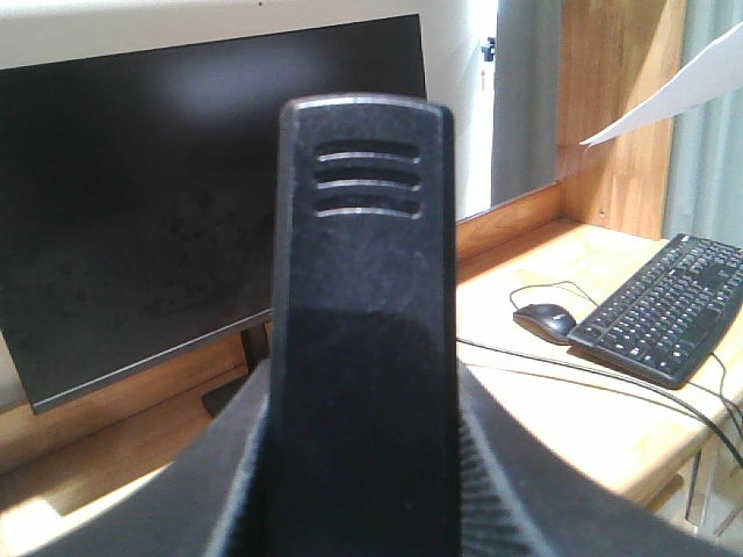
distance the black stapler @ (362, 302) to the black mouse @ (545, 318):
82.1 cm.
the black mouse @ (545, 318) width across:
5.5 cm.
depth of the black stapler @ (362, 302):
8.9 cm.
